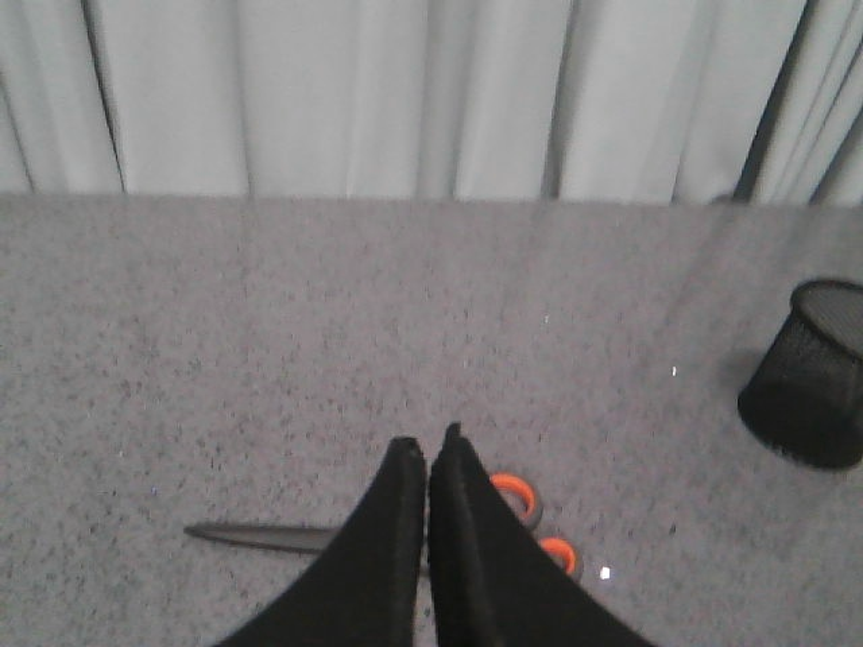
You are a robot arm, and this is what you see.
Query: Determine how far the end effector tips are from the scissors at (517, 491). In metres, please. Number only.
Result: 0.277
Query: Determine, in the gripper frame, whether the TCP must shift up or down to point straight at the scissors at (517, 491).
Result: down
